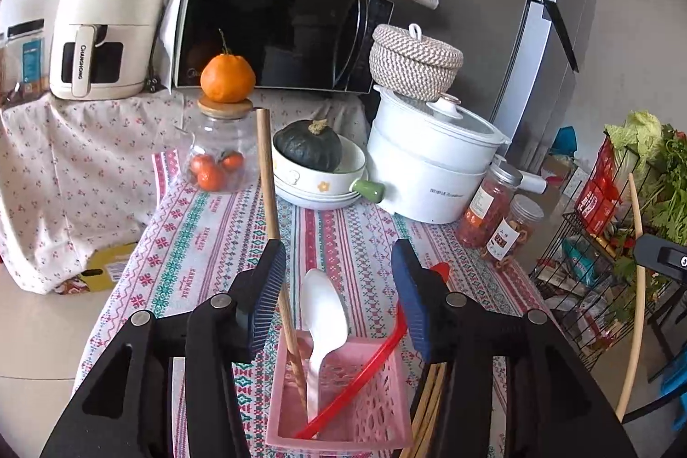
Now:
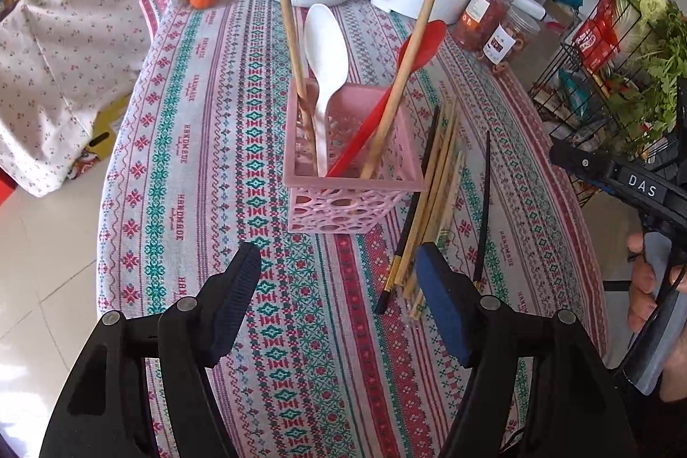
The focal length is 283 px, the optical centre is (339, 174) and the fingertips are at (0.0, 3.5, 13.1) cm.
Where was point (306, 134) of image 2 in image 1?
[296, 383]
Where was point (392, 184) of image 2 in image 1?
[378, 444]
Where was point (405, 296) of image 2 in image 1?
out of view
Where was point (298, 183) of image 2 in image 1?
[282, 443]
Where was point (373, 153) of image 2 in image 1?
[363, 408]
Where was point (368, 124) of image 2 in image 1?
[360, 380]
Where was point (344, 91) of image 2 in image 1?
[338, 349]
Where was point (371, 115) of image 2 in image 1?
[364, 371]
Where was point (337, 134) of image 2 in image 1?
[329, 382]
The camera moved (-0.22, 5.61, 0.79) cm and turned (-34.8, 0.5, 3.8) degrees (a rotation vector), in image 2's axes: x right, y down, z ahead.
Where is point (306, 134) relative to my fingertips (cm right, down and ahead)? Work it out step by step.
Match in image 1: (296, 383)
Lens distortion: too large to triangulate
Depth ≈ 18.4 cm
Right of the camera = (x - centre x) × depth / focal length = (306 - 339) × 18.4 / 283 = -2.1 cm
Down from the camera = (y - centre y) × depth / focal length = (134 - 174) × 18.4 / 283 = -2.6 cm
From the fingertips = (right, down, depth) - fingertips = (-2.1, -2.6, 18.4) - (0.0, 3.5, 13.1) = (-2.1, -6.1, 5.3) cm
Between the fingers? no
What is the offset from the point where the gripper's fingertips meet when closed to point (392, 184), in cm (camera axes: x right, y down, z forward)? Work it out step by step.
Match in image 1: (378, 444)
Lens distortion: too large to triangulate
Depth ≈ 15.2 cm
Right of the camera = (x - centre x) × depth / focal length = (392 - 339) × 15.2 / 283 = 2.8 cm
Down from the camera = (y - centre y) × depth / focal length = (184 - 174) × 15.2 / 283 = 0.5 cm
From the fingertips = (right, down, depth) - fingertips = (2.8, 0.5, 15.2) - (0.0, 3.5, 13.1) = (2.8, -3.0, 2.1) cm
Between the fingers? no
